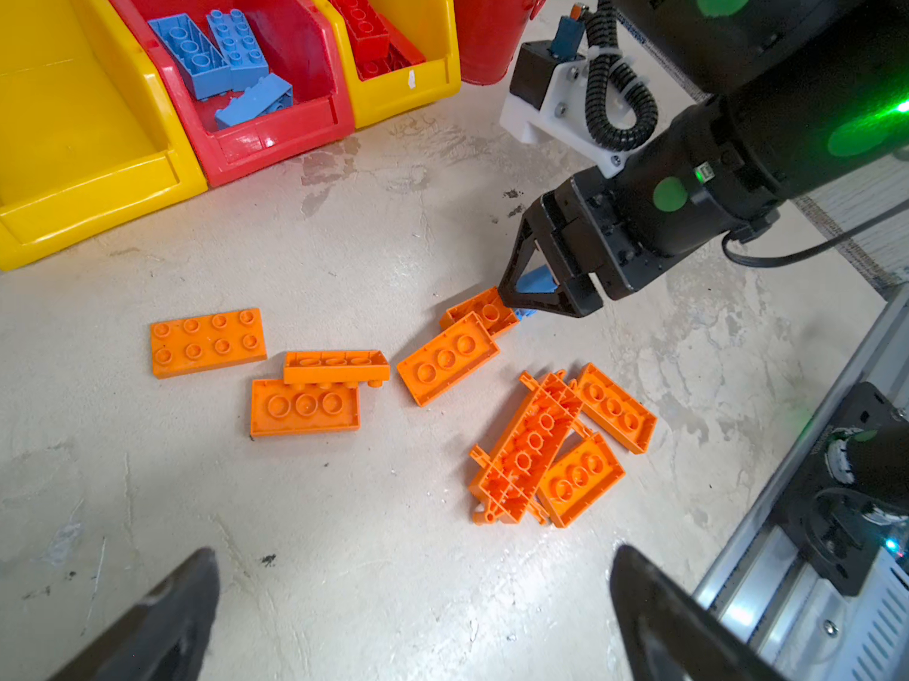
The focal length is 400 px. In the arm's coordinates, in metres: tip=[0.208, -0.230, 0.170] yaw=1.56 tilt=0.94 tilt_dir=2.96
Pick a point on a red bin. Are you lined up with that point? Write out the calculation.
Red bin: pixel (493, 14)
Where the gripper would land, going straight down: (347, 553)
Error right in the image ~ 0.101 m
Error up in the image ~ 0.415 m
Image right, in the arm's axes = (cos(yaw), sin(yaw)) = (cos(1.56), sin(1.56)) = (0.011, 1.000)
Image up, in the arm's axes = (-sin(yaw), cos(yaw)) = (-1.000, 0.011)
Move = error right * image right + error up * image up = 0.101 * (0.011, 1.000) + 0.415 * (-1.000, 0.011) = (-0.414, 0.106) m
Goal = tip + move = (0.208, -0.230) + (-0.414, 0.106) = (-0.206, -0.124) m
Distance to move = sqrt((-0.414)**2 + 0.106**2) = 0.427 m
Lined up (within 0.02 m)? 0.427 >= 0.02, so no
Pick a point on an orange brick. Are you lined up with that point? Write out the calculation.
Orange brick: pixel (219, 340)
Where the gripper would land, going straight down: (347, 553)
Error right in the image ~ -0.088 m
Error up in the image ~ 0.111 m
Image right, in the arm's axes = (cos(yaw), sin(yaw)) = (cos(1.56), sin(1.56)) = (0.011, 1.000)
Image up, in the arm's axes = (-sin(yaw), cos(yaw)) = (-1.000, 0.011)
Move = error right * image right + error up * image up = -0.088 * (0.011, 1.000) + 0.111 * (-1.000, 0.011) = (-0.112, -0.087) m
Goal = tip + move = (0.208, -0.230) + (-0.112, -0.087) = (0.096, -0.317) m
Distance to move = sqrt((-0.112)**2 + (-0.087)**2) = 0.142 m
Lined up (within 0.02 m)? 0.142 >= 0.02, so no
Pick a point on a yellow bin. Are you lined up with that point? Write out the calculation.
Yellow bin: pixel (20, 103)
Where the gripper would land, going straight down: (347, 553)
Error right in the image ~ -0.252 m
Error up in the image ~ 0.270 m
Image right, in the arm's axes = (cos(yaw), sin(yaw)) = (cos(1.56), sin(1.56)) = (0.011, 1.000)
Image up, in the arm's axes = (-sin(yaw), cos(yaw)) = (-1.000, 0.011)
Move = error right * image right + error up * image up = -0.252 * (0.011, 1.000) + 0.270 * (-1.000, 0.011) = (-0.273, -0.249) m
Goal = tip + move = (0.208, -0.230) + (-0.273, -0.249) = (-0.065, -0.479) m
Distance to move = sqrt((-0.273)**2 + (-0.249)**2) = 0.369 m
Lined up (within 0.02 m)? 0.369 >= 0.02, so no
